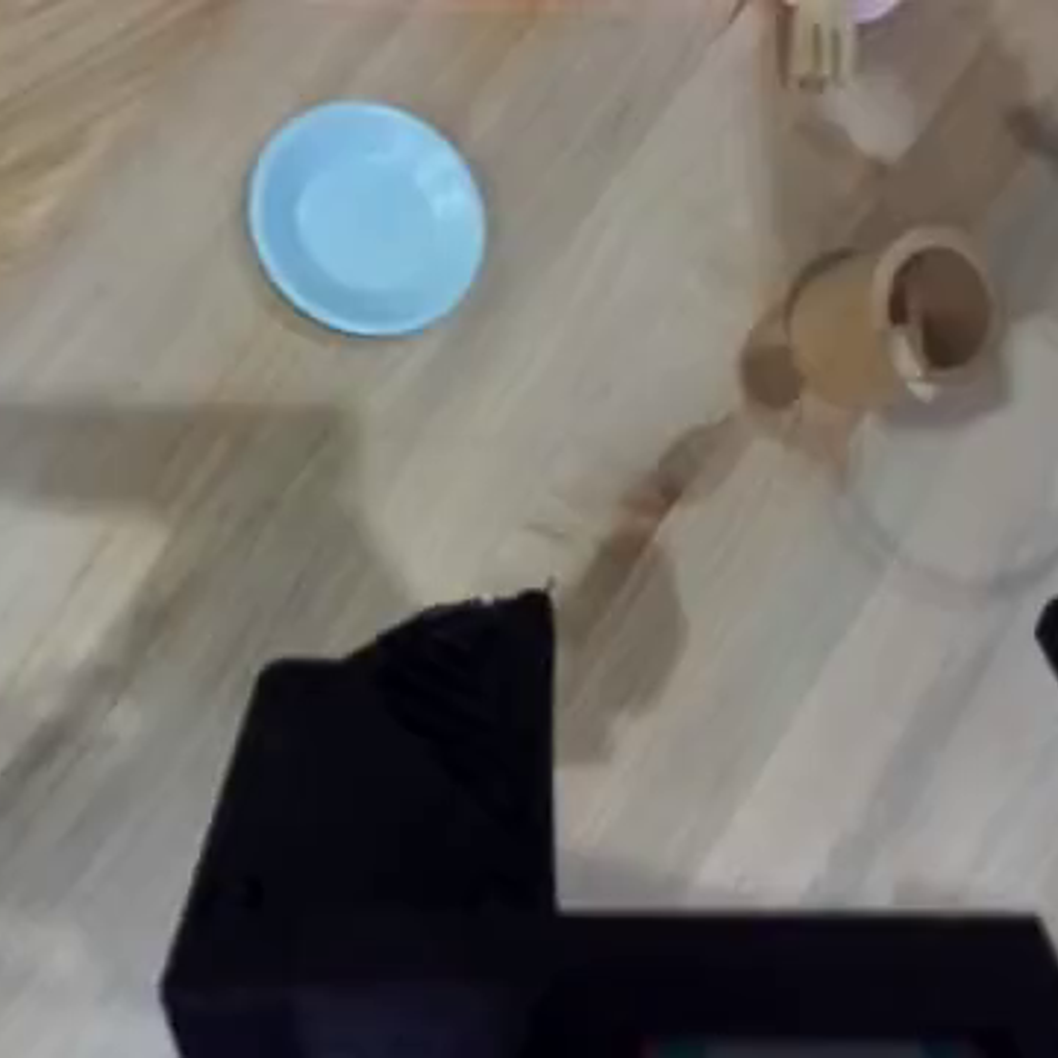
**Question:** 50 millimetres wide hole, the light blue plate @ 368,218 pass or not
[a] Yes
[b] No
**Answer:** [b]

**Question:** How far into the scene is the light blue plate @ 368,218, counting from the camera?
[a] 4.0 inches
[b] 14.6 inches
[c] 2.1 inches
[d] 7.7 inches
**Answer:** [b]

